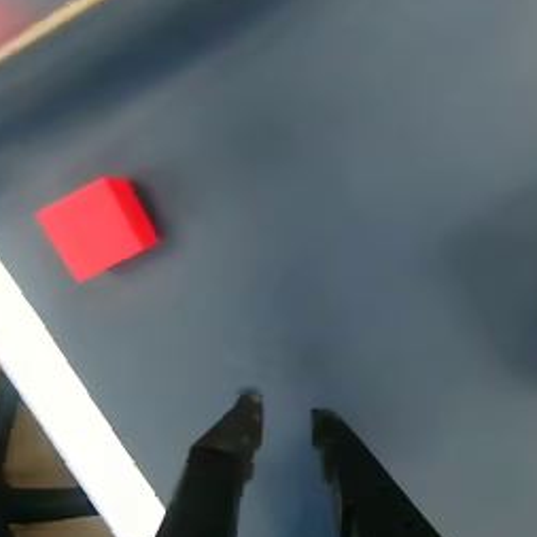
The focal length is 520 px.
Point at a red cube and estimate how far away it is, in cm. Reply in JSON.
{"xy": [96, 228], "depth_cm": 19.1}
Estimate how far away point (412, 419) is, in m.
0.220
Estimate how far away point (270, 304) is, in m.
0.212
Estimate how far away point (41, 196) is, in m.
0.207
